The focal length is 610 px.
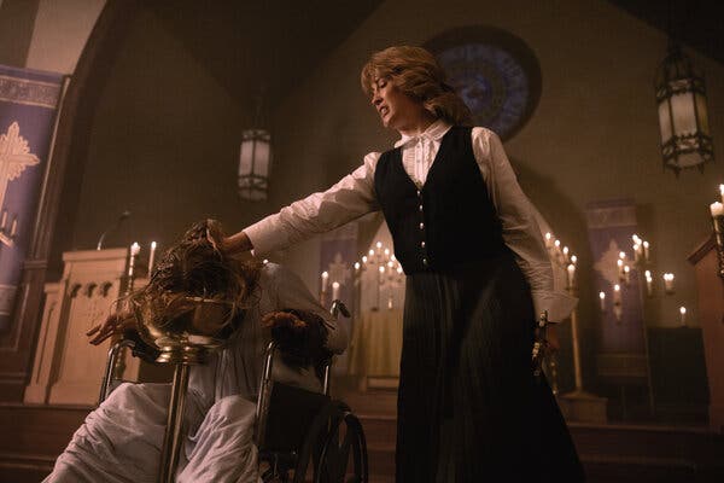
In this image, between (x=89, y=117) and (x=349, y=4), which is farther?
(x=349, y=4)

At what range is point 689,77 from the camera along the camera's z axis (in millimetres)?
5781

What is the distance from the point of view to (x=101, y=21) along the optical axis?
5668mm

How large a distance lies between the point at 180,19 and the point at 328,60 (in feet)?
9.18

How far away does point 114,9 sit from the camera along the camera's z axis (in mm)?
5734

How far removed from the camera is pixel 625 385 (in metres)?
6.45

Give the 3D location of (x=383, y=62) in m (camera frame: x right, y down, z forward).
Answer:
(0.06, -0.48, 1.66)

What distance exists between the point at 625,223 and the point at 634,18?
2801mm

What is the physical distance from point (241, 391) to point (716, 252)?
2941 millimetres

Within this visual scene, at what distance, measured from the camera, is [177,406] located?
134 cm

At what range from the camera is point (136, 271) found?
4047 millimetres

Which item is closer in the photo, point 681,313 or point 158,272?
point 158,272

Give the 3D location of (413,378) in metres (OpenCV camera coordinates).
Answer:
(0.12, 0.33, 1.48)

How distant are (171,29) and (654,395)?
6.47 metres

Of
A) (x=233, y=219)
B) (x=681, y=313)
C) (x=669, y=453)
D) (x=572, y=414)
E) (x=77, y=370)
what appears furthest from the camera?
(x=233, y=219)

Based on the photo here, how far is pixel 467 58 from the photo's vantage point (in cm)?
867

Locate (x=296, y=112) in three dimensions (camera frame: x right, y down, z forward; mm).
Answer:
(-987, -1929, 9211)

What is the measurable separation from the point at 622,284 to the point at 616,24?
3459mm

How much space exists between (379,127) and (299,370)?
698cm

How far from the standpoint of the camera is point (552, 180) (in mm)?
7523

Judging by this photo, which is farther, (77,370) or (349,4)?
(349,4)

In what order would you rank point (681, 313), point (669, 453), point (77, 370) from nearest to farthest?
1. point (669, 453)
2. point (77, 370)
3. point (681, 313)

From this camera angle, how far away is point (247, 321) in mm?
1824
